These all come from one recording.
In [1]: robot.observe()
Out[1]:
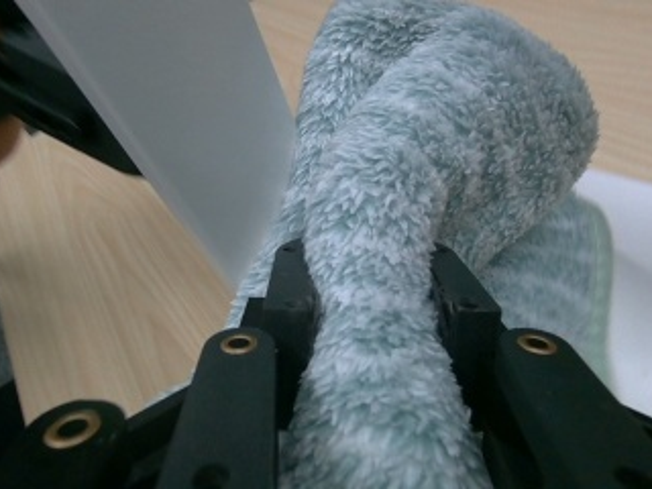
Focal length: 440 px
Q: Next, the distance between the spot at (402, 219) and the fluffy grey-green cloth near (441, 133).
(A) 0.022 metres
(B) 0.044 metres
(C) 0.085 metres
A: A
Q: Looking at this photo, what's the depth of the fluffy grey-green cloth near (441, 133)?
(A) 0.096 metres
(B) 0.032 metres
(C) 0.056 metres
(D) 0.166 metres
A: A
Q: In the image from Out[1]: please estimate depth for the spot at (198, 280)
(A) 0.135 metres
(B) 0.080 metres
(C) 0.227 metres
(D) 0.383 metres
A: C
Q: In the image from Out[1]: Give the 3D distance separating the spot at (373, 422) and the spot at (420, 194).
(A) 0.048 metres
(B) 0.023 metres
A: A
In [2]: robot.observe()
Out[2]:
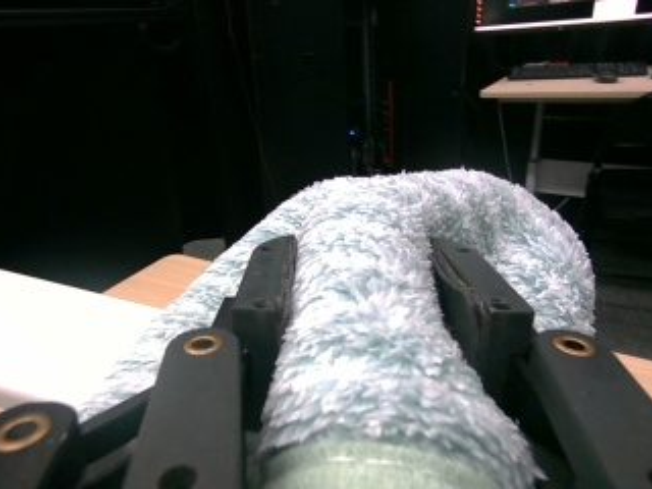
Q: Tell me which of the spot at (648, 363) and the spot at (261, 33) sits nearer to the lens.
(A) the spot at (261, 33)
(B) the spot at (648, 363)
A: B
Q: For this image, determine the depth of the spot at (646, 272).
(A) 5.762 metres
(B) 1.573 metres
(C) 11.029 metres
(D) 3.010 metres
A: B
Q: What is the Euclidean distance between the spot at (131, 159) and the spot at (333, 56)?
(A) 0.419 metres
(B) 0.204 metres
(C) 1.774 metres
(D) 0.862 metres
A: D
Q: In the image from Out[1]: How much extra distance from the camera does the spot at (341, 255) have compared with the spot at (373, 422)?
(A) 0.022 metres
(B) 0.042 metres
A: A
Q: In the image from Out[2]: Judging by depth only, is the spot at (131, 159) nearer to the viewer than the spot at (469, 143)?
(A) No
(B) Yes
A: B
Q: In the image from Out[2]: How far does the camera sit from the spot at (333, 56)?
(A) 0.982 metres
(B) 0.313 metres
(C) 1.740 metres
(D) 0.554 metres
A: C
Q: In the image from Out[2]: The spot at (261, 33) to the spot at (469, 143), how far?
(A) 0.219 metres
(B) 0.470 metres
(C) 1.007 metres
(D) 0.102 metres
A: C
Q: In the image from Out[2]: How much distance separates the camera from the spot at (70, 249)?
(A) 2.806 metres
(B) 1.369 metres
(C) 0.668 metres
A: B
